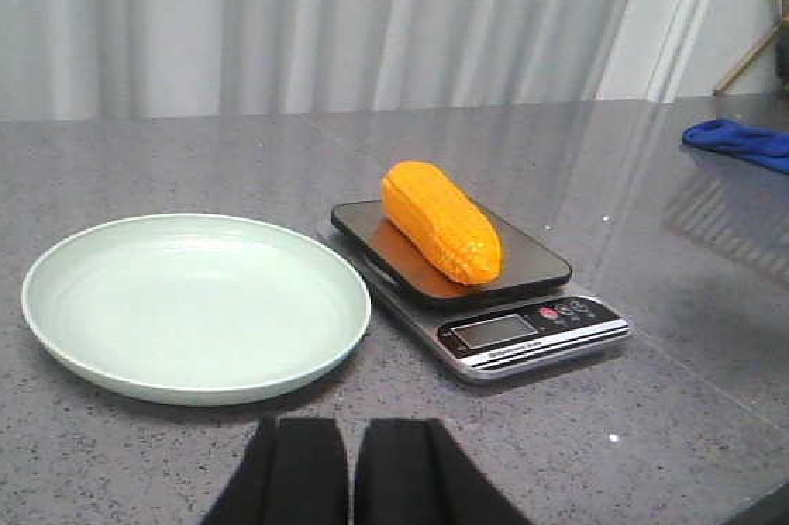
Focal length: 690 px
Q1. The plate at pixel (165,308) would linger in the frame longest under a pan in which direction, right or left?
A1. left

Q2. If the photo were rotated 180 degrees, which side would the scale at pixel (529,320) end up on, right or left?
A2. left

